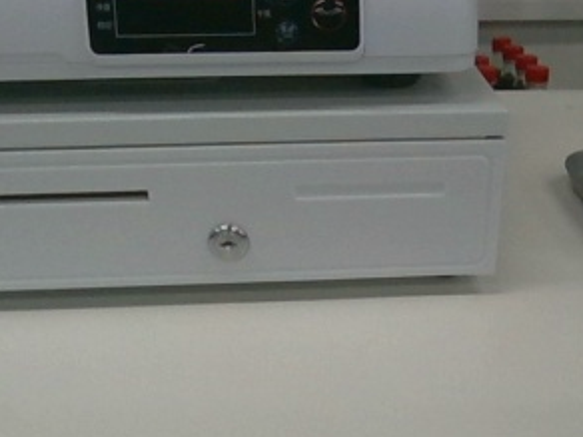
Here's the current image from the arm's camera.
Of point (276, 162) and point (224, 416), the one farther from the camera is point (276, 162).
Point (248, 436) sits 14.2 inches from the camera.
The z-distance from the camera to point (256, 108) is 17.7 inches.
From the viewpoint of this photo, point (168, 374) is 16.3 inches away.
